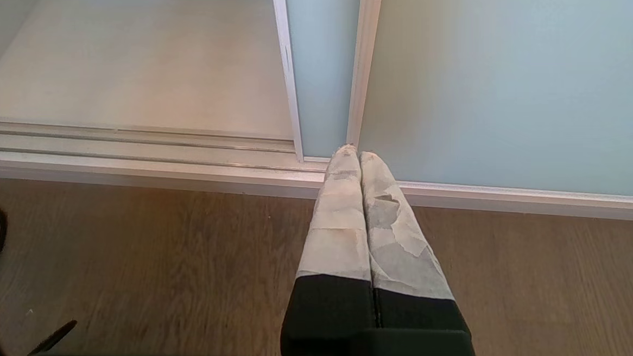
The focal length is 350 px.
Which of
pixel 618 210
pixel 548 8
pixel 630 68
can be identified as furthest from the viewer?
pixel 618 210

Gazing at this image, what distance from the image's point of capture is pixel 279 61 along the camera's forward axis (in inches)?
31.75

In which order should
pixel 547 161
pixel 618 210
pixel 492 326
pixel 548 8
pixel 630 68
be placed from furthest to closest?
pixel 618 210 → pixel 492 326 → pixel 547 161 → pixel 630 68 → pixel 548 8

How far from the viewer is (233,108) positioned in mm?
768

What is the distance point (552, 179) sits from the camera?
24.42 inches

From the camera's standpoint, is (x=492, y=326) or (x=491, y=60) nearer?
(x=491, y=60)

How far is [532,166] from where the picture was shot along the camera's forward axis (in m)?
0.584

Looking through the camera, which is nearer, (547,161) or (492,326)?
(547,161)

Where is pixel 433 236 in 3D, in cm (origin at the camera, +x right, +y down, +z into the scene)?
(24.0, 12.1, 71.0)

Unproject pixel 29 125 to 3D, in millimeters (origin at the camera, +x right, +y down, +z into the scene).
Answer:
(-614, -113, 754)

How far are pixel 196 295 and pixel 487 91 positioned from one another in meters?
0.603

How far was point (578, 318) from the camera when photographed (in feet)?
2.114

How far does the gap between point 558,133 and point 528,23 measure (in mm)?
228

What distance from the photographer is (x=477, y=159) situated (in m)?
0.581

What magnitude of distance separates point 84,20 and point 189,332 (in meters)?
0.800

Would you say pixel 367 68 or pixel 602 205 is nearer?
pixel 367 68

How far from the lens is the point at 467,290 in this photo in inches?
26.16

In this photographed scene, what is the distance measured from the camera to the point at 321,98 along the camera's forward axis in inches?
20.90

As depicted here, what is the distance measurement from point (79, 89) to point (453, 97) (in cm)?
79.4

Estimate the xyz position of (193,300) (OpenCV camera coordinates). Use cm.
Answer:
(-23.3, 23.2, 66.3)

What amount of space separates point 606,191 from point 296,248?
60.4 centimetres

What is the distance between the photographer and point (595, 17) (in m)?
0.335

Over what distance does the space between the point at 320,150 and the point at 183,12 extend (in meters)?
0.556
